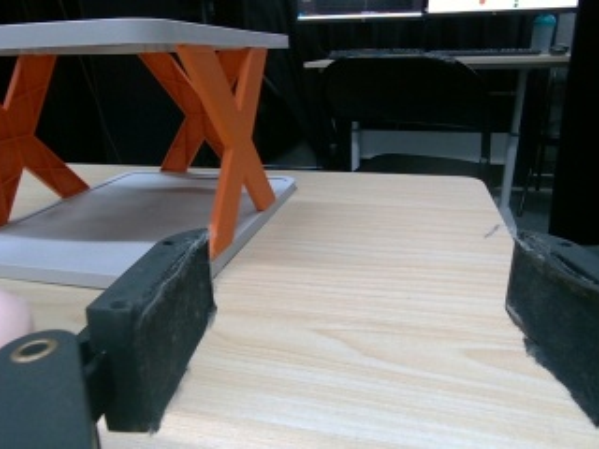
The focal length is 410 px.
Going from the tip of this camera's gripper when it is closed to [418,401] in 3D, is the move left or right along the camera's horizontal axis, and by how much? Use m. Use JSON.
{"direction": "right", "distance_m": 0.041}

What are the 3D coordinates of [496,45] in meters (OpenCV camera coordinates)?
(0.963, -0.872, 1.917)

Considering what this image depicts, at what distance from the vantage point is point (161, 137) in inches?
68.79

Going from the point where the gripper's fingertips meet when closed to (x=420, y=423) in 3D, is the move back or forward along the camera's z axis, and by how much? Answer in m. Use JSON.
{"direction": "forward", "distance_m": 0.068}

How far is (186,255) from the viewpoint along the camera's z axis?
0.273 feet

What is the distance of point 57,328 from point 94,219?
166 millimetres

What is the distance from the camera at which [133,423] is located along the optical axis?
0.225ft

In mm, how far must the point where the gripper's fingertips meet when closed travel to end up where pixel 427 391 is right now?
123

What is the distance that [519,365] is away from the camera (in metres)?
0.21

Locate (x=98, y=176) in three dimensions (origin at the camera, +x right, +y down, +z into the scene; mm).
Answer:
(-282, -67, 588)

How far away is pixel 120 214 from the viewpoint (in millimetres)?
416

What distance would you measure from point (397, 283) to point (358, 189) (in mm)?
212

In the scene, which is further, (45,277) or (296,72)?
(296,72)

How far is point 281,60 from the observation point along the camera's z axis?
2.21 metres

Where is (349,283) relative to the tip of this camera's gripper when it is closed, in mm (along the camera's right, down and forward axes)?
(21, 36, 181)

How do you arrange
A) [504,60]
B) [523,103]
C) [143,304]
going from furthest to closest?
[523,103], [504,60], [143,304]

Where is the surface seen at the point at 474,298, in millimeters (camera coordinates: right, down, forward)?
(117, 50, 266)

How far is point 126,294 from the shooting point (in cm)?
6.8

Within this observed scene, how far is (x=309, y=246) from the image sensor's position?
35.3 cm

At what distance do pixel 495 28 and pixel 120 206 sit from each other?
2.07m

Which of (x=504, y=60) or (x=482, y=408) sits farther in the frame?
(x=504, y=60)

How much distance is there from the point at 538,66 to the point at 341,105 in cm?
93.8

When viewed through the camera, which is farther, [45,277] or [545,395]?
[45,277]

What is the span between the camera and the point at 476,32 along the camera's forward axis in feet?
6.44

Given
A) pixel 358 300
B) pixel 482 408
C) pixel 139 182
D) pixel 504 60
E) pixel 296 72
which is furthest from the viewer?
pixel 296 72

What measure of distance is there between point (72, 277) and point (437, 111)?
0.96 m

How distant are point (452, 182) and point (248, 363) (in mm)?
375
